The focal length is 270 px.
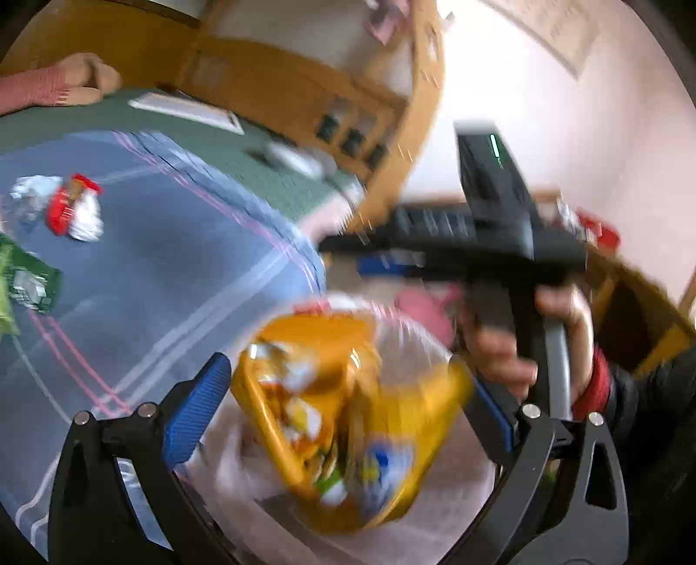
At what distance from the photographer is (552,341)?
11.7 centimetres

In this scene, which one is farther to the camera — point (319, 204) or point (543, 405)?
point (319, 204)

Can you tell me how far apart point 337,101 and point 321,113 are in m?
0.100

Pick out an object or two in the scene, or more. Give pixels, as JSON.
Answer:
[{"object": "white plastic trash bag", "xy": [444, 513]}, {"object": "orange snack bag", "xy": [348, 417]}]

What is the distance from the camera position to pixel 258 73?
1.044m

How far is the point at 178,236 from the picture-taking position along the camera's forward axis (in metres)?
0.301

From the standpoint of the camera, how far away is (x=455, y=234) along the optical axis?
0.378 feet

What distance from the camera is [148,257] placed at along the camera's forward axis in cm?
24.7

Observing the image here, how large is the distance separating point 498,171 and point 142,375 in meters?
0.283

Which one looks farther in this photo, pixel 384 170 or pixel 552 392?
pixel 384 170

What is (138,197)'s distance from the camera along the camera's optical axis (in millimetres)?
305

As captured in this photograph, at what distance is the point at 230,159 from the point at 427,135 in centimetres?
55.9

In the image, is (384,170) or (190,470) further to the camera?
(384,170)

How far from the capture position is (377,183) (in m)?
0.754

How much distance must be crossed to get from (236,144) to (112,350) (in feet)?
2.660

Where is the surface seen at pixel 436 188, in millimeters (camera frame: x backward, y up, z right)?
(-1189, 445, 482)

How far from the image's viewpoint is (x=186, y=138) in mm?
596

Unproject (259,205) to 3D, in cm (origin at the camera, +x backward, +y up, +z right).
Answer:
(-48.6, 14.2, -14.8)
